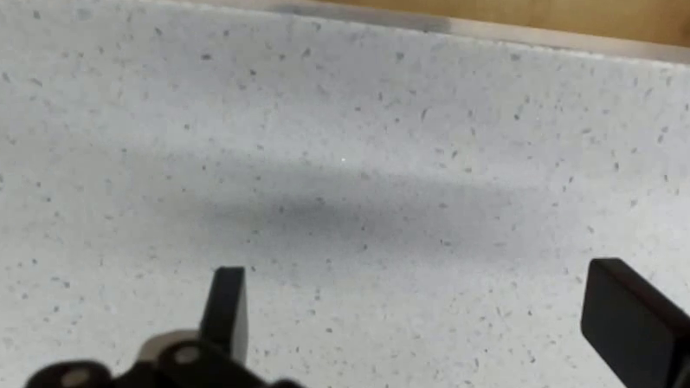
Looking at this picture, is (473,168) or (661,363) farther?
(473,168)

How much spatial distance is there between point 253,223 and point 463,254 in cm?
8.3

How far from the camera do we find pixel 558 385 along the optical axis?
0.919ft

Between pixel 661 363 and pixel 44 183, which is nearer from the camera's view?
pixel 661 363

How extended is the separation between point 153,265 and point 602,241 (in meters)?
0.176

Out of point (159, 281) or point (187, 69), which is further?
point (159, 281)

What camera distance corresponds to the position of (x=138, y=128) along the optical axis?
227 millimetres

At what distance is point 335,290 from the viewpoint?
25.8 centimetres

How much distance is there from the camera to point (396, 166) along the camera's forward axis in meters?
0.235

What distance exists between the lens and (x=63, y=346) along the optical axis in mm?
269

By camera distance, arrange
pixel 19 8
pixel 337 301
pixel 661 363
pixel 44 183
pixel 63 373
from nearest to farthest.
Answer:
pixel 63 373, pixel 661 363, pixel 19 8, pixel 44 183, pixel 337 301

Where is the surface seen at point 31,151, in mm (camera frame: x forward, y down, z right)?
(230, -16, -118)

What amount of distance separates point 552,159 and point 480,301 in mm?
65

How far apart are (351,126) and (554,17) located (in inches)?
7.62

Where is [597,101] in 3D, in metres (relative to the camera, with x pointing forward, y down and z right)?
(0.225, -0.031, 0.086)

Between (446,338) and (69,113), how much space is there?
174 millimetres

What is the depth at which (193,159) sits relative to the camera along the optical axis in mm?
232

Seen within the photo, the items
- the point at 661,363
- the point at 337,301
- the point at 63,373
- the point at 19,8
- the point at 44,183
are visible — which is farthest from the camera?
the point at 337,301

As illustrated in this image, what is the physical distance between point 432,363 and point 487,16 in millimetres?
199

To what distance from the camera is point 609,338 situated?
150 mm

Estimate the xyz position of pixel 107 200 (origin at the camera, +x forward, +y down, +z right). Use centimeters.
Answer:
(23.9, 0.3, -9.2)

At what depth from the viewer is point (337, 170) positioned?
0.771 feet

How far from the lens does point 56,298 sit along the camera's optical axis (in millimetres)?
258
